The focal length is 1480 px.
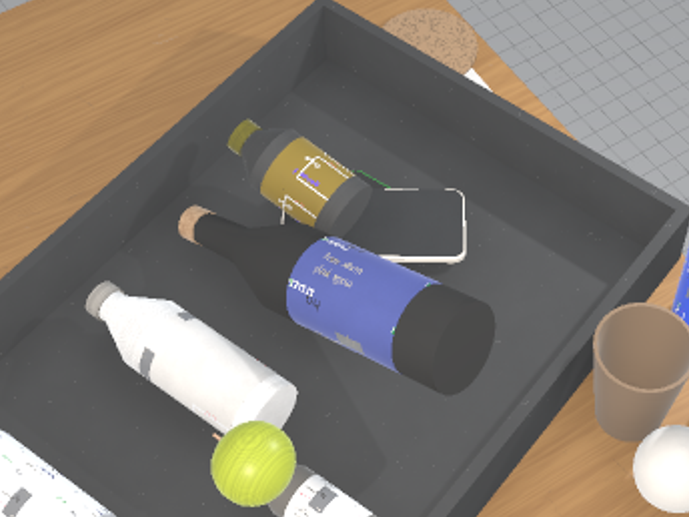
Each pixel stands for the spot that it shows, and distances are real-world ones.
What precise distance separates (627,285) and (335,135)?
1.082 feet

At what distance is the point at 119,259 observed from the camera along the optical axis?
4.248 ft

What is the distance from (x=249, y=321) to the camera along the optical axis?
49.41 inches

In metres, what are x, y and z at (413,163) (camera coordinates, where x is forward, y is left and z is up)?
(1.344, -0.062, 0.086)

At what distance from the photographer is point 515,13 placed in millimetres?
2317

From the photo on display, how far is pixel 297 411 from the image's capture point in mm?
1206

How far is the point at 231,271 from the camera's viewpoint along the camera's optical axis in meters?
1.284

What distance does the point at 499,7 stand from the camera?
2.325 meters

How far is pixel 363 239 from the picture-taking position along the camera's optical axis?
4.186ft

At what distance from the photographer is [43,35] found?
1448 millimetres

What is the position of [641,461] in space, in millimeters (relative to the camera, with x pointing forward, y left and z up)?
(1118, -225, -155)

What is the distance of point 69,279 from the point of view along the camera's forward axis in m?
1.260

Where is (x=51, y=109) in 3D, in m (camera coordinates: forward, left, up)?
(1.396, 0.269, 0.138)
